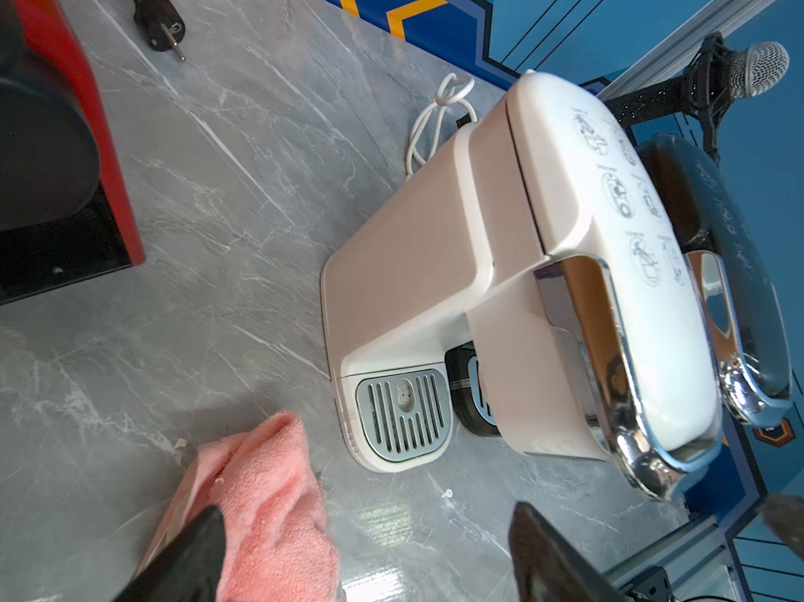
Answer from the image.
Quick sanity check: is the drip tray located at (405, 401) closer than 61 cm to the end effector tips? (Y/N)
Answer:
Y
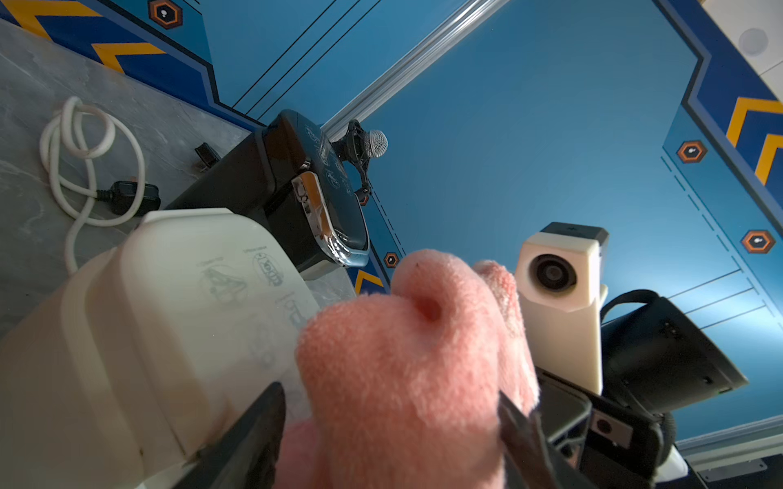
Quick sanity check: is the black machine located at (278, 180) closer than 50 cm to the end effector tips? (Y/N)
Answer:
Y
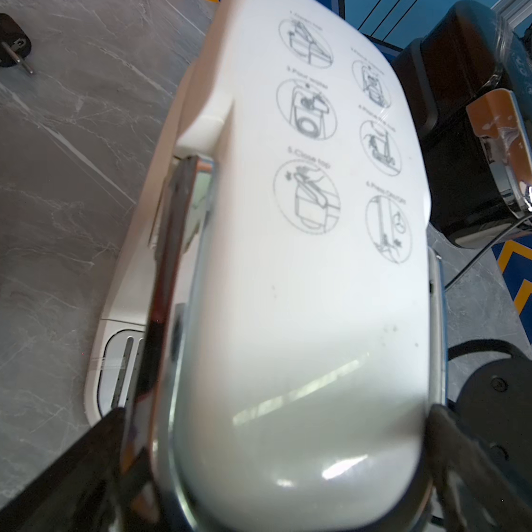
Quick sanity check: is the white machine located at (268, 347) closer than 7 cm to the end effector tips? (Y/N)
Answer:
Y
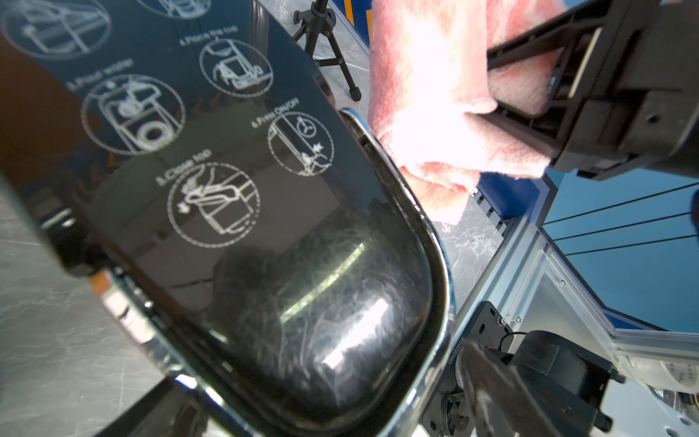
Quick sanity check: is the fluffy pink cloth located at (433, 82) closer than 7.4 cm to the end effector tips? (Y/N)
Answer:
N
